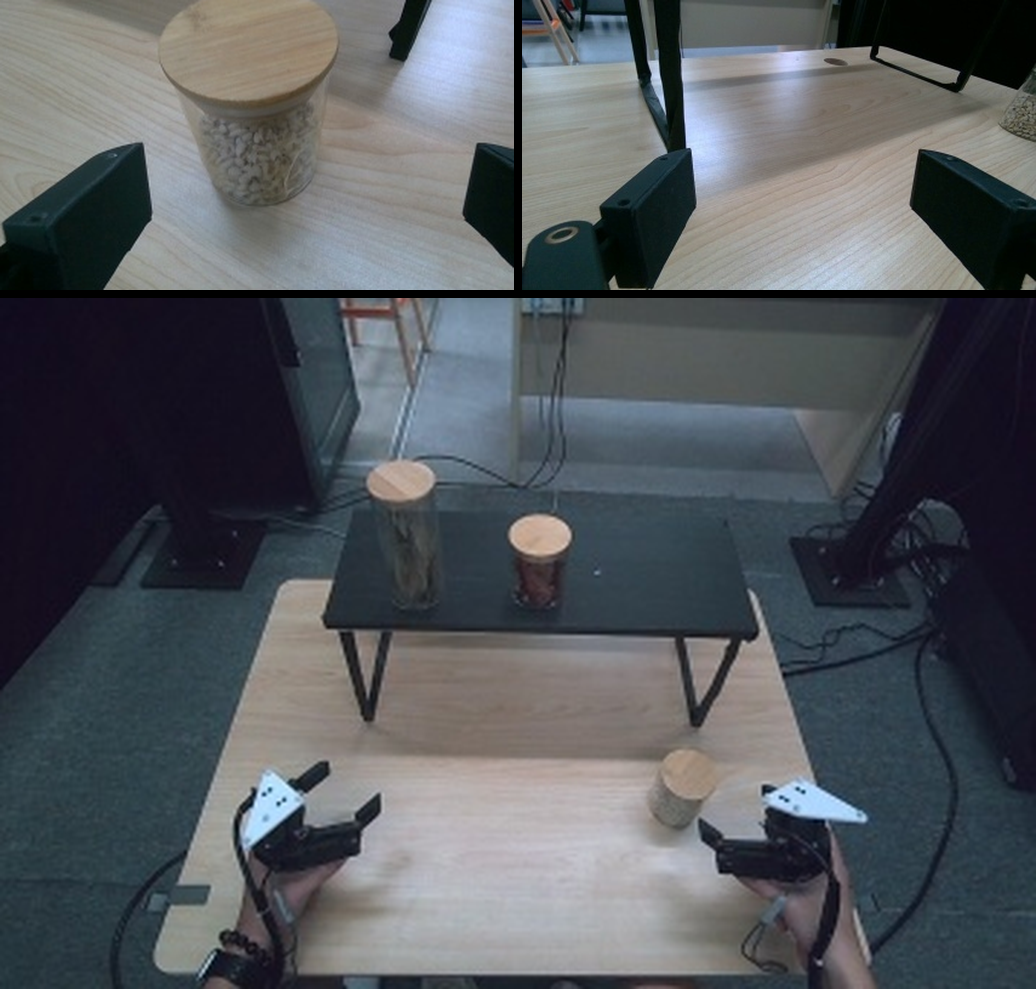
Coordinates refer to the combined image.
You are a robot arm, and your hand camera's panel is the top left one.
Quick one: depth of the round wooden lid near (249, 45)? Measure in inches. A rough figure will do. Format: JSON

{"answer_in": 5}

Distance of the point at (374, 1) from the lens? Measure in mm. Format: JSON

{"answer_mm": 303}

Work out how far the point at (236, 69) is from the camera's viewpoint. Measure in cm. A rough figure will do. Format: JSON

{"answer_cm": 12}

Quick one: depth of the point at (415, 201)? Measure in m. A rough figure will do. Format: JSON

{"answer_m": 0.19}

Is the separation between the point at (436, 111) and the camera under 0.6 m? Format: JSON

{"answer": true}

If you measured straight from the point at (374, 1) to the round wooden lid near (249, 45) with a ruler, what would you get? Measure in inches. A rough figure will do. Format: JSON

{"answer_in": 9}

